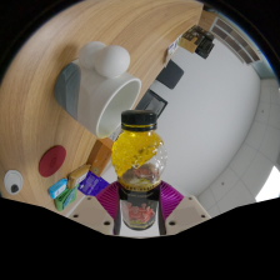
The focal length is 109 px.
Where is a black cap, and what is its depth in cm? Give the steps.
Location: (138, 121)
Endpoints: (121, 120), (156, 120)
Size in pixels = 156 - 121 = 35 px
Physical size ~ 3.2 cm
Distance from the camera = focal length * physical size / size in pixels = 109 * 3.2 / 35 = 10.0 cm
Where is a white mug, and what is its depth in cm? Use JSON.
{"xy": [116, 99], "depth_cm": 16.4}
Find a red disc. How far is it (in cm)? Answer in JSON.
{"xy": [51, 160], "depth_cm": 17.0}
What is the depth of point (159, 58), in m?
0.361
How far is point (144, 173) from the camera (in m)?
0.096
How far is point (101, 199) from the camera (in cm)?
9.3
